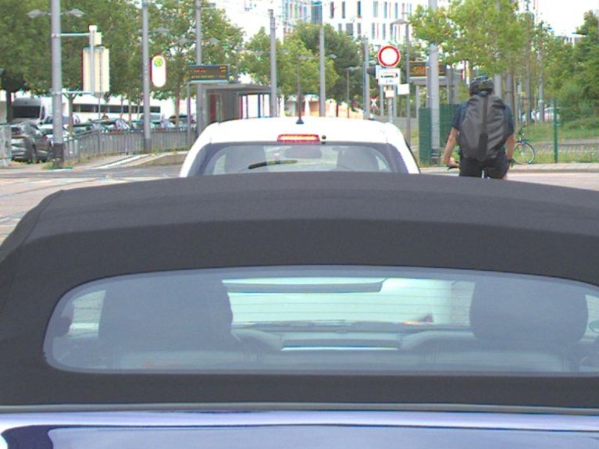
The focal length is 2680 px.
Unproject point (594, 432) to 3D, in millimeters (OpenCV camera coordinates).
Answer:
(459, 322, 4159)

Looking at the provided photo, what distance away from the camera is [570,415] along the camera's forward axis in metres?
4.33

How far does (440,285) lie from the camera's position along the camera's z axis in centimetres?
458

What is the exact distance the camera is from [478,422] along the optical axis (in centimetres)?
417

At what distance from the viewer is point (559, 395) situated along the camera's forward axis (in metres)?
4.60

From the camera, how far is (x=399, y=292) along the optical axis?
15.1 ft

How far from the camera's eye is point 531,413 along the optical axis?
4.25 m

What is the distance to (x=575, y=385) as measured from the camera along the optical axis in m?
4.72

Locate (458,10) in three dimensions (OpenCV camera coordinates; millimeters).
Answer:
(4592, -6177, 77511)

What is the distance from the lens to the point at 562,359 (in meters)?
5.19

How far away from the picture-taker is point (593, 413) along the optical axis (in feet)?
13.8
